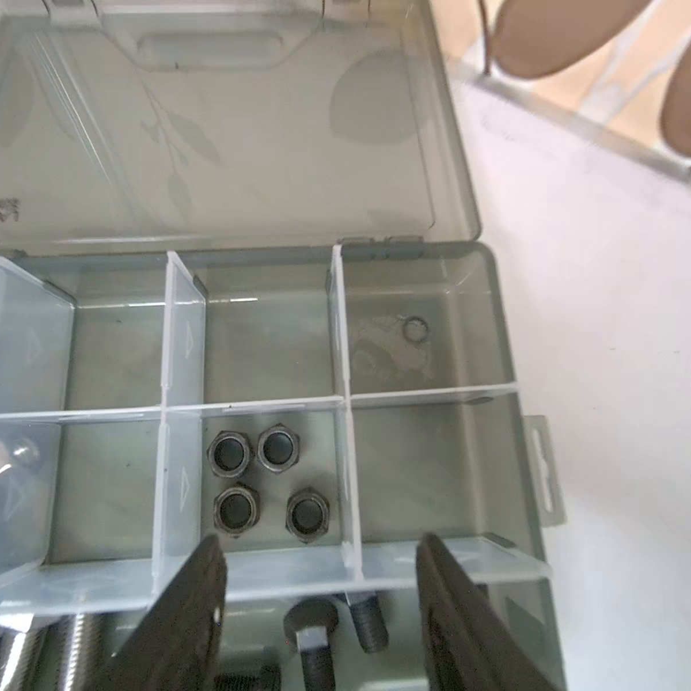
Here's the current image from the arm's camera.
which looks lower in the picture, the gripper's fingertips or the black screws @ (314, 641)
The black screws @ (314, 641).
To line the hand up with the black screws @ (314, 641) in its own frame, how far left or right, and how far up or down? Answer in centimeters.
Left by 0.2cm, then down by 9.5cm.
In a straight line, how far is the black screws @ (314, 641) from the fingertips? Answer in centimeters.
10.0cm.
